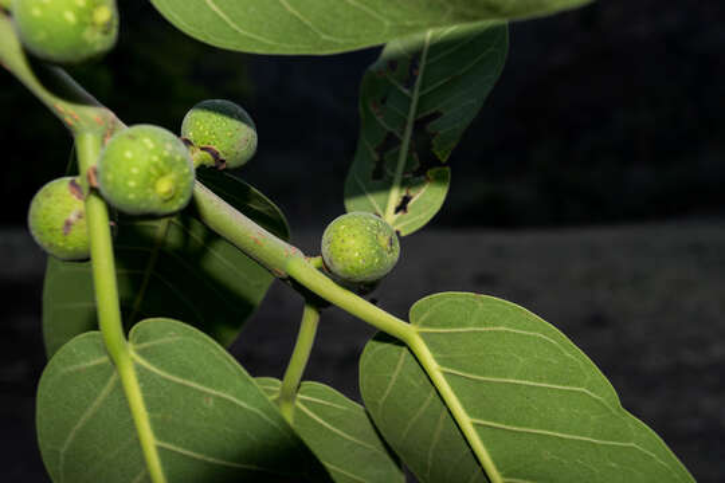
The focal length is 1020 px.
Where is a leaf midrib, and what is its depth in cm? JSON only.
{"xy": [407, 134], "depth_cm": 21.2}
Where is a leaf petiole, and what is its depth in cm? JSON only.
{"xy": [298, 360], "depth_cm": 16.9}
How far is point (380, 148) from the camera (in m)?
0.214
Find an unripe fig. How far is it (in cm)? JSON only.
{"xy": [147, 172], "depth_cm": 14.0}
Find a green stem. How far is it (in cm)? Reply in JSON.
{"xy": [337, 297], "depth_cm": 15.1}
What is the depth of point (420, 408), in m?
0.173
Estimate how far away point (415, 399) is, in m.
0.173
